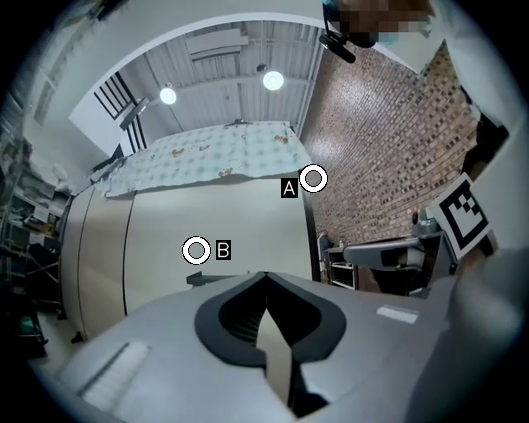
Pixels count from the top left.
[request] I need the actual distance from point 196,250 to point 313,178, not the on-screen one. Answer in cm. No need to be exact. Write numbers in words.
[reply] Three hundred eighty-three centimetres.
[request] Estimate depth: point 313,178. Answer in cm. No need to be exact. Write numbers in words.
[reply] Three hundred sixty-two centimetres.
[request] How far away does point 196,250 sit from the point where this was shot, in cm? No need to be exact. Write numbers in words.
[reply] Forty-two centimetres.
